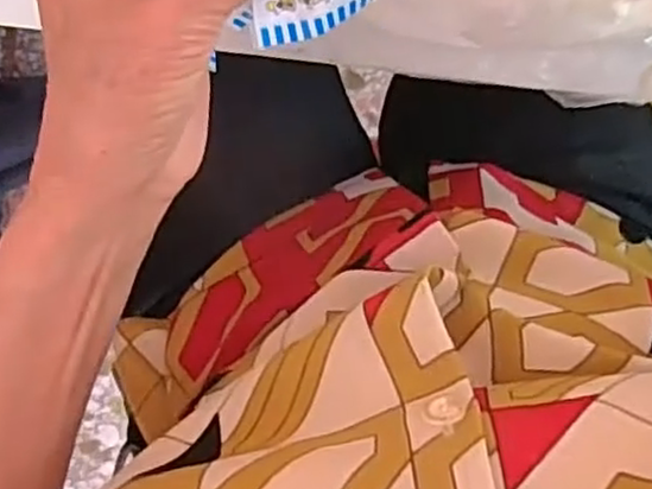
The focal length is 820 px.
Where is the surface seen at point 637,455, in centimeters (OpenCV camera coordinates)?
(7.9, 5.2, 22.9)

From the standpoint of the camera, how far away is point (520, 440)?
24.4 cm

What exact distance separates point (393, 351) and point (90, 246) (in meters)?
0.10

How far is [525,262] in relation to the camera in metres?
0.34

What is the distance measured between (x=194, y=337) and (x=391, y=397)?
17.3 centimetres

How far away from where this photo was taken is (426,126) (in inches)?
22.45

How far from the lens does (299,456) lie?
25.2 cm

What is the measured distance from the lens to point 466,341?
0.30m

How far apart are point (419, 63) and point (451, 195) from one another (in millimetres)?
90

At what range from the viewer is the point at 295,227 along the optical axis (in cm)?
44.5

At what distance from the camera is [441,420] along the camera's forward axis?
25.0cm

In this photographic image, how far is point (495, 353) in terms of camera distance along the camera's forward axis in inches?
11.92

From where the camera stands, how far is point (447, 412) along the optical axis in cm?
25.3

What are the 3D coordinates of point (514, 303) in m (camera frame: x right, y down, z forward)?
(0.070, 0.020, 0.326)

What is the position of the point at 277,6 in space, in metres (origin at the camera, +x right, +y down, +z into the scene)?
(-0.015, -0.073, 0.242)
